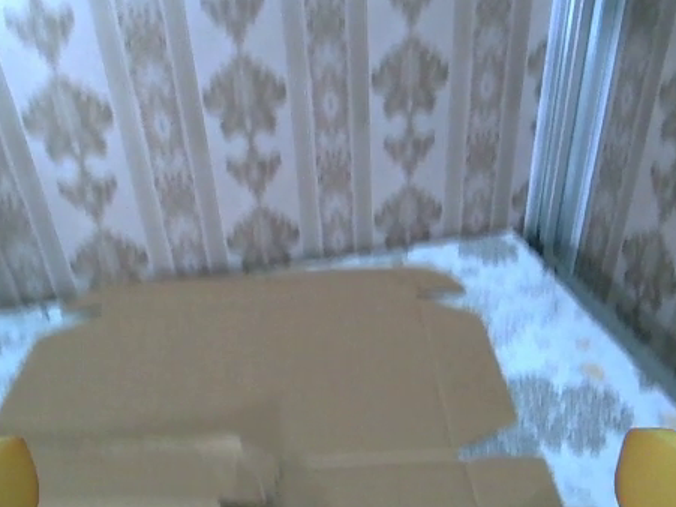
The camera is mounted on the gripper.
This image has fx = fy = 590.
Q: Compute the depth of point (600, 470) in camera coordinates. Measure in cm.
A: 35.4
Q: In terms of distance from the camera, does point (294, 278) exceed point (165, 12)?
A: yes
Q: Estimate how far from the lens point (3, 414) is. Measure in cm.
A: 40.6
Q: For this image, determine the depth of point (576, 213). Measure in cm.
A: 56.8
